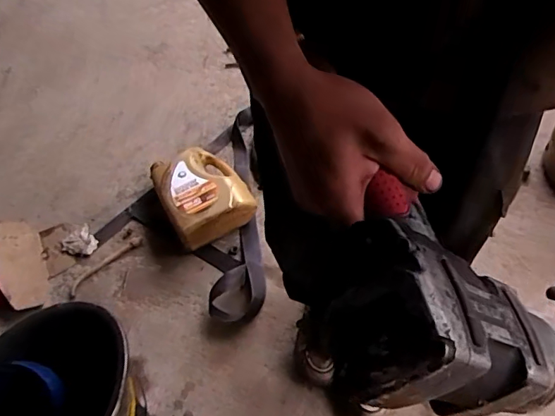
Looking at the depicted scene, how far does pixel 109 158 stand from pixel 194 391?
89.3cm

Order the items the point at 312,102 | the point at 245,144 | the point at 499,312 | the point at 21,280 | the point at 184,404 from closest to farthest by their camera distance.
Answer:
1. the point at 499,312
2. the point at 312,102
3. the point at 184,404
4. the point at 21,280
5. the point at 245,144

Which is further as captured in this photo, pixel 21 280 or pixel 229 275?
pixel 21 280

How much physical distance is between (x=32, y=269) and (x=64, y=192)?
29.5 cm

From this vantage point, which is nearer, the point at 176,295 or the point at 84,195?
the point at 176,295

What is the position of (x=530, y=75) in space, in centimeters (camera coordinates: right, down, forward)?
(22.7, -12.0, 43.1)

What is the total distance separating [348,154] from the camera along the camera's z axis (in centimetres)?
28.9

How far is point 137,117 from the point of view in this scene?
180.4cm

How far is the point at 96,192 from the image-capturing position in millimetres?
1564

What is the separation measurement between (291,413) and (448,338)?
94.6cm

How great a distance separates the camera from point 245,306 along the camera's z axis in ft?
3.986

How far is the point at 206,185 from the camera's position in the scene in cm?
133.7

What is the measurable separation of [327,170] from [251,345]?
0.947 metres

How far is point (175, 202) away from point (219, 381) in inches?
19.04

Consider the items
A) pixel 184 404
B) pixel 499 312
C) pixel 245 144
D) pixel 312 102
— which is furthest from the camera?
pixel 245 144

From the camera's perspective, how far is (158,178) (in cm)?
140.8

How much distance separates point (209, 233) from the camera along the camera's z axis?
131.2 centimetres

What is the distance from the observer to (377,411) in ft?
3.294

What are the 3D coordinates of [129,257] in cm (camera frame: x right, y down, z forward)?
(-41.6, 13.6, 136.6)

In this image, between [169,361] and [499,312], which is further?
[169,361]

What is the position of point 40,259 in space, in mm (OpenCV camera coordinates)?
(-697, 149, 1430)

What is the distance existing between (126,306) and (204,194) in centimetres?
35.7

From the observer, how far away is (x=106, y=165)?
164.8cm
